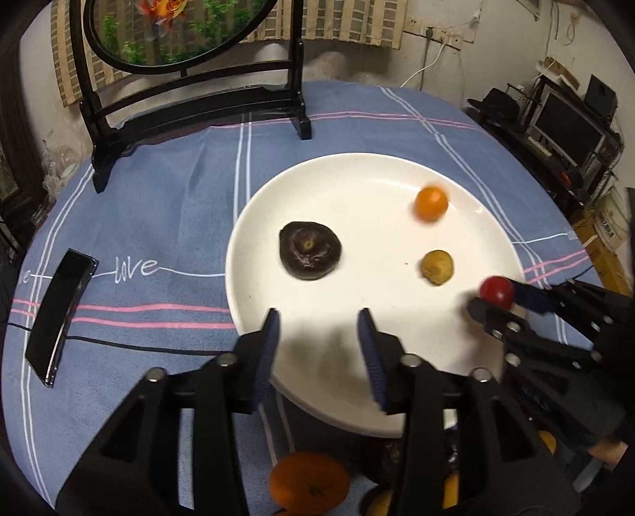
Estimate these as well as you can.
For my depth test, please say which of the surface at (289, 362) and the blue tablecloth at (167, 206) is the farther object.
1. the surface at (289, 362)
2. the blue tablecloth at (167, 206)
2

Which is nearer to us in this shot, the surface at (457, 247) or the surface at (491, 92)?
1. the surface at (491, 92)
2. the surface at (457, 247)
2

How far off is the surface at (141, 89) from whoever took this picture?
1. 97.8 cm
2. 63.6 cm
2

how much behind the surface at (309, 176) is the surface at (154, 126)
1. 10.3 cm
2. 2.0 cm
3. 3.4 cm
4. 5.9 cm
4

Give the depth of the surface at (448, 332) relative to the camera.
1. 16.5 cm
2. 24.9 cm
1

